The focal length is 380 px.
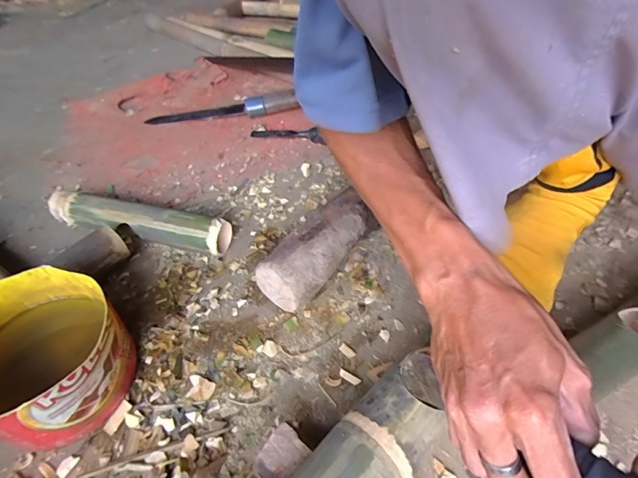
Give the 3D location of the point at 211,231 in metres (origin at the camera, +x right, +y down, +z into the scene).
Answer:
(-0.136, -0.010, 0.466)

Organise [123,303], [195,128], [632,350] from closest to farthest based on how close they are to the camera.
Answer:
[632,350] < [123,303] < [195,128]

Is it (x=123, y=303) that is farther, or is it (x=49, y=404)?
(x=123, y=303)

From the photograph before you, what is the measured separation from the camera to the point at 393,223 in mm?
274

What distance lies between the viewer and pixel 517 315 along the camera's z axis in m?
0.215

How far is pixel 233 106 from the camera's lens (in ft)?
2.415

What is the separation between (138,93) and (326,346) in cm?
70.7

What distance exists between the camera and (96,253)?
44.0 cm

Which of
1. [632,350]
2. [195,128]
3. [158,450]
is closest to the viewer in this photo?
[158,450]

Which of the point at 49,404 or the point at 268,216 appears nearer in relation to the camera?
the point at 49,404

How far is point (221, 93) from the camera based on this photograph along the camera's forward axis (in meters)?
0.796

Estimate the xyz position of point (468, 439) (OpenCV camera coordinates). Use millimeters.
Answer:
(83, 113, 220)

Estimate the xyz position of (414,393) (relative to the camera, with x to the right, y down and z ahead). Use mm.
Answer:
(72, 119, 299)

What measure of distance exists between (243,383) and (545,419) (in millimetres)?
283

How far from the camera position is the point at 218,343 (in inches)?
16.39

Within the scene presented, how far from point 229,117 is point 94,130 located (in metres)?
0.280

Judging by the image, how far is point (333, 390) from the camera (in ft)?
1.270

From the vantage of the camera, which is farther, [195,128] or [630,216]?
[195,128]

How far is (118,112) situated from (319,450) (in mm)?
777

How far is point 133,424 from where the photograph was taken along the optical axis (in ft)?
1.150

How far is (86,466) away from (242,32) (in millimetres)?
1024

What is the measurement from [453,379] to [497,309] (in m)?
0.046

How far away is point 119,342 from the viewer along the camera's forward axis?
353mm
